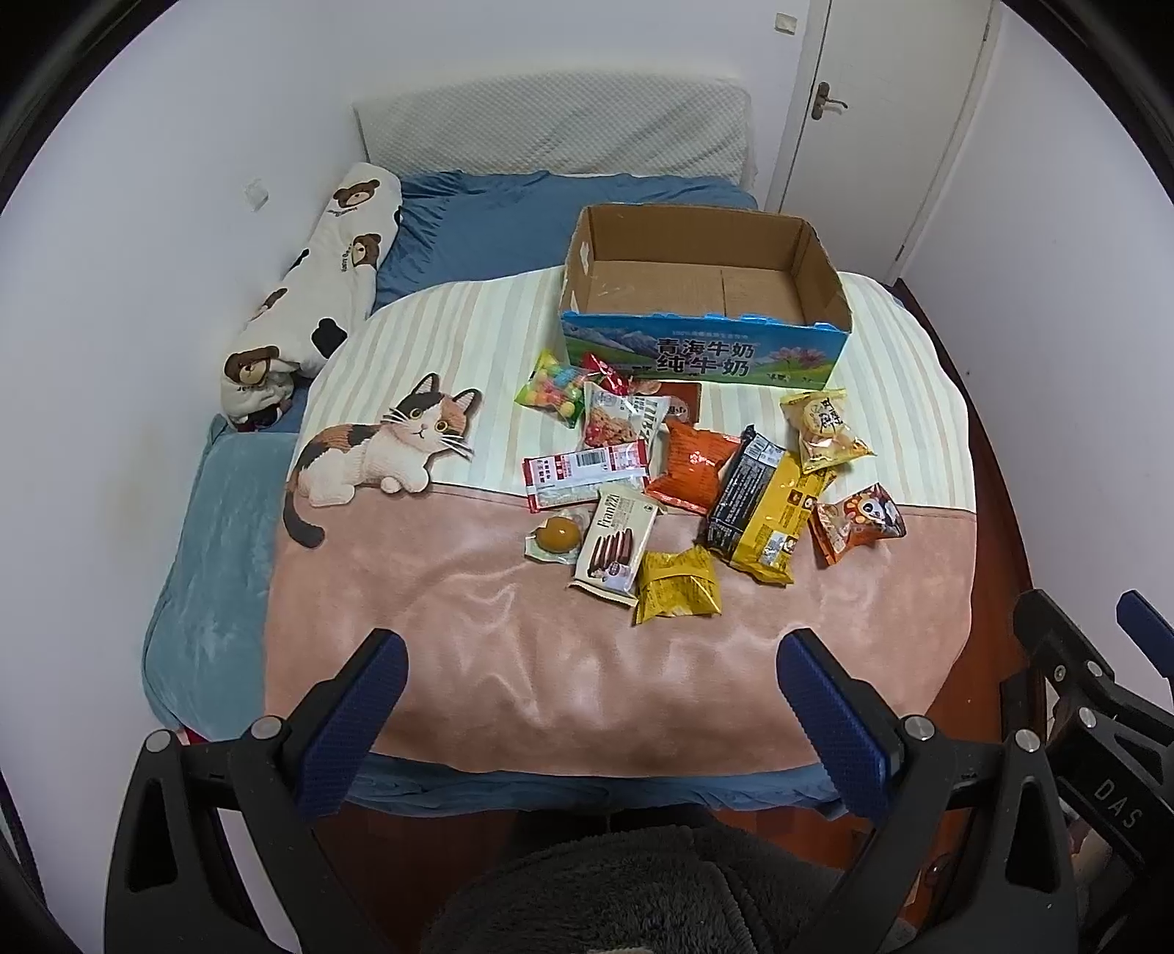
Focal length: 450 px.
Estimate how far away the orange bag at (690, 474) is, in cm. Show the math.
Real span ≈ 8.4 cm
Endpoints: (681, 507), (703, 429)
Span in pixels = √((703 - 681)² + (507 - 429)²) = 81 px
Depth = focal length × real span / span in pixels = 450 × 8.4 / 81 = 46.7 cm
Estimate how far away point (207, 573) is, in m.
0.584
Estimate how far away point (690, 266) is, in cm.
58.1
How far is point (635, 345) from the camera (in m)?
0.468
